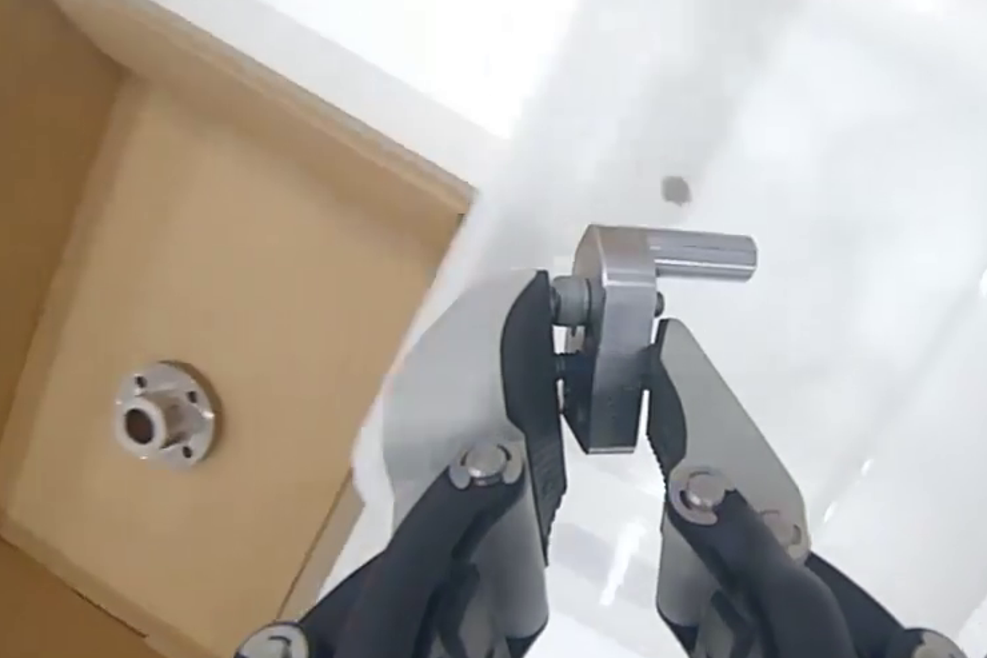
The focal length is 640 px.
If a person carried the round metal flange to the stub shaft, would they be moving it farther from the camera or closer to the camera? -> closer
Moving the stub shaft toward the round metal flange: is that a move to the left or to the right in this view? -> left
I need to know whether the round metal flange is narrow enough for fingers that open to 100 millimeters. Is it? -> yes
